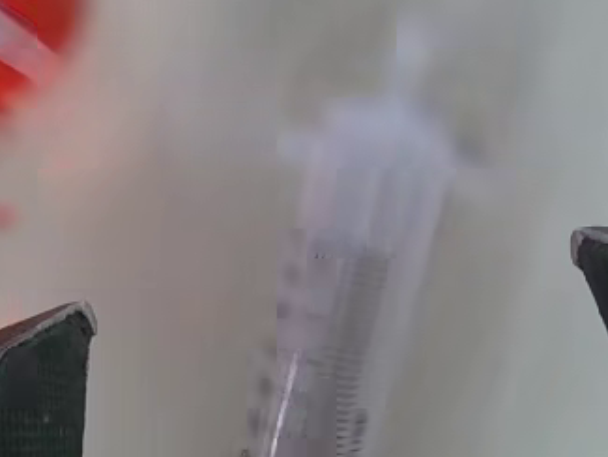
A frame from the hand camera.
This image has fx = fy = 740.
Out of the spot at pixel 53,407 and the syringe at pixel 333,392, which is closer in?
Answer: The spot at pixel 53,407
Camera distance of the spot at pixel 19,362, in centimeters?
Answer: About 7.9 centimeters
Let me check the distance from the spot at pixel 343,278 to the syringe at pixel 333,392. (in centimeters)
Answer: About 2.6 centimeters
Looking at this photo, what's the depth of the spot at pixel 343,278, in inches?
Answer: About 6.7 inches
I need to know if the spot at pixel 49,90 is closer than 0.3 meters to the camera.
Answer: Yep
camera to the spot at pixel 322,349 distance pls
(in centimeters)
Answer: About 16.6 centimeters
